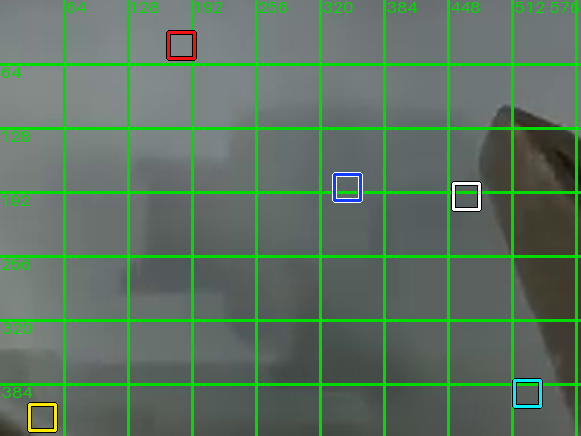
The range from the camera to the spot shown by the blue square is 7.4 inches.
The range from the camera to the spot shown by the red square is 7.2 inches.
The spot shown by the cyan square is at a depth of 7.4 inches.
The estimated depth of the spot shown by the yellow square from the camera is 6.2 inches.
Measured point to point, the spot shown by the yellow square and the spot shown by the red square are 2.9 inches apart.
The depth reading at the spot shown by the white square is 7.7 inches.
